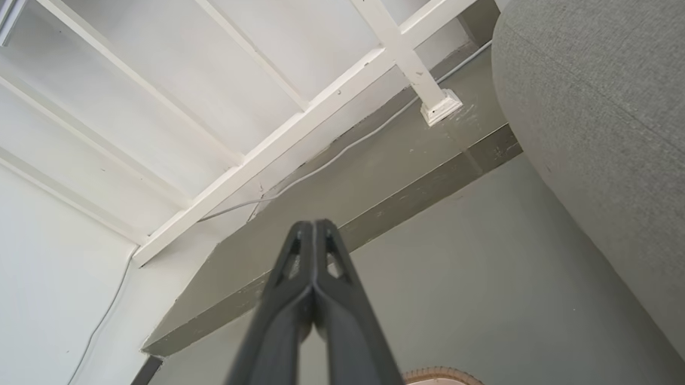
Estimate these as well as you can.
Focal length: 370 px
- So is the surface at (226, 127) further from the camera than 20 inches, would you say?
- yes
- Estimate how far from the lens the surface at (347, 93) is.
- 27.8 inches
- What's the as-the-crow-flies distance from the surface at (226, 127) to the surface at (149, 291)?
- 19.9 inches
- In terms of depth, which comes first from the camera: the surface at (164, 220) or the surface at (506, 303)?
- the surface at (506, 303)
